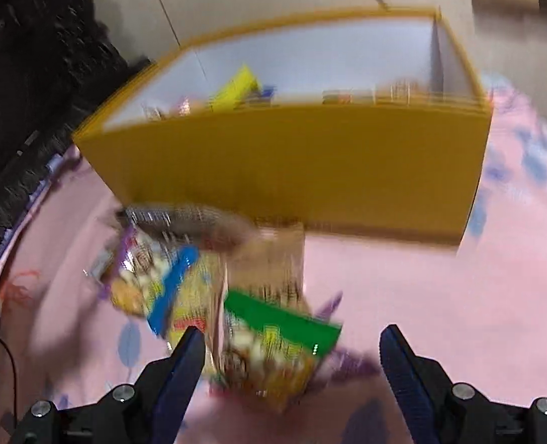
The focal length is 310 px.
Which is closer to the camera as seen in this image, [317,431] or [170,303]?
[317,431]

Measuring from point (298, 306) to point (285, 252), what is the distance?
0.05 m

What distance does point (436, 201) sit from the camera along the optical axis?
16.6 cm

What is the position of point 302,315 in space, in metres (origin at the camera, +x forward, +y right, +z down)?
(0.167, 0.016, 0.052)

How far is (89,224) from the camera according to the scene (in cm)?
34.9

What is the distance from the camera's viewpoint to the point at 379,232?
0.680 feet

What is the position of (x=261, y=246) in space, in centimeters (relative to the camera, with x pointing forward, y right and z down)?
(23.1, -0.9, 1.8)

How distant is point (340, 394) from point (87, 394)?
0.687 ft

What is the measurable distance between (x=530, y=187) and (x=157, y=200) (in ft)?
1.11

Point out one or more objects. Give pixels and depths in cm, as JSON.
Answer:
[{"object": "green-topped packet", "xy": [278, 345], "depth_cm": 15.6}]

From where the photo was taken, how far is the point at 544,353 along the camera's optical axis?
0.13 m

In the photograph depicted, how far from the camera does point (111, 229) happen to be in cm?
32.8

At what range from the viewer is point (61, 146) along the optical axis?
0.43 meters

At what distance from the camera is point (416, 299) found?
0.599ft

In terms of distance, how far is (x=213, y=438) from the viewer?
15.8 centimetres

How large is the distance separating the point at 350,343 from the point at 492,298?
102mm

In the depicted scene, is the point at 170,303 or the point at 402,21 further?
the point at 402,21

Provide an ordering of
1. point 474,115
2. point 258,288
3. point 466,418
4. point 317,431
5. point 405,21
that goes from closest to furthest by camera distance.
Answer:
point 466,418, point 474,115, point 317,431, point 258,288, point 405,21
